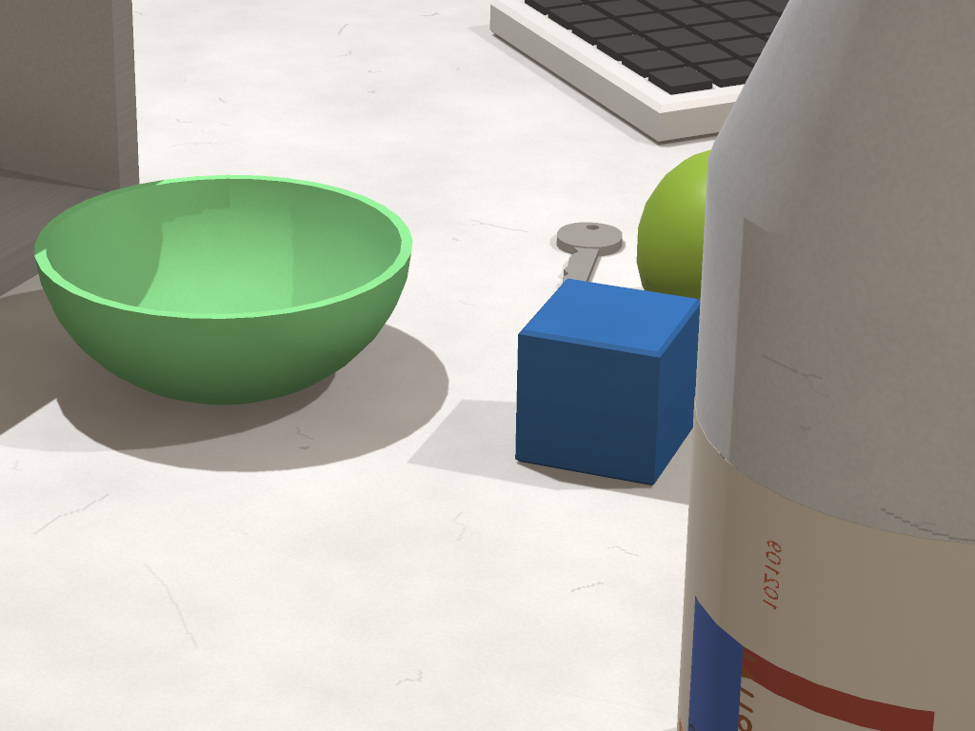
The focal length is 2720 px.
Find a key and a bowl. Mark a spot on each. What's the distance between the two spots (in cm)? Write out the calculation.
Key: at (586, 246), depth ≈ 81.8 cm
Bowl: at (224, 271), depth ≈ 77.0 cm
Difference across the image ≈ 10.5 cm
Depth difference = 81.8 - 77.0 = 4.8 cm
Straight-line distance = √(difference across the image² + depth difference²) = √(10.5² + 4.8²) = 11.5 cm
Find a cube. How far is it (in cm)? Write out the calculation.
Pixel: (606, 381)
Edge pixels: (590, 474), (620, 286)
Size in the image = √((620 - 590)² + (474 - 286)²) = 190 px
Physical size ≈ 5.1 cm
Depth = focal length × physical size / size in the image = 2720 × 5.1 / 190 = 73.0 cm
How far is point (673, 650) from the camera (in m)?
0.611
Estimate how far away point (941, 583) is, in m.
0.349
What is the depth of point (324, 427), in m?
0.711
